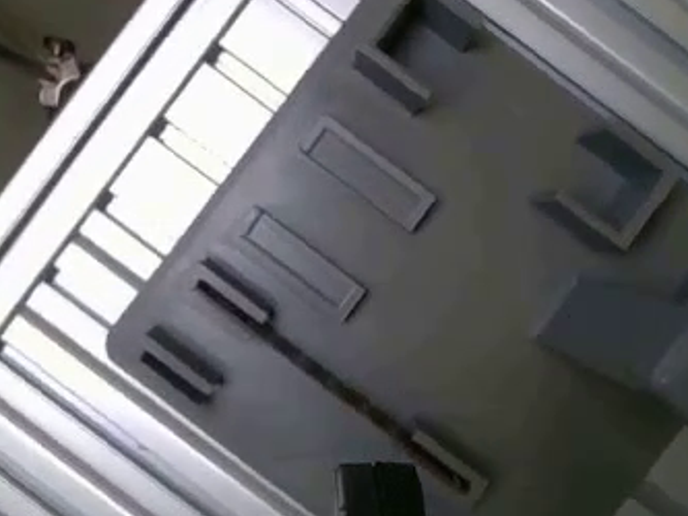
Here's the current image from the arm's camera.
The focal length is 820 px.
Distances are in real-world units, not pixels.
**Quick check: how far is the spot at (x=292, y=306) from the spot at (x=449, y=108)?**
0.105 m

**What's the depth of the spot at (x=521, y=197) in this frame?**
0.342 m

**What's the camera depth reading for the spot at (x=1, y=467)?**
0.349 m

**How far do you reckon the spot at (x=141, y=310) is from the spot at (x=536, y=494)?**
0.182 m

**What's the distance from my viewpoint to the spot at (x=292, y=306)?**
0.340 m

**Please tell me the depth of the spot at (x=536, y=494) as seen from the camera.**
0.348 m

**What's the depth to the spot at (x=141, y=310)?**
0.337 m

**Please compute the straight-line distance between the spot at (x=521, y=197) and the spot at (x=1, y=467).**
0.251 m

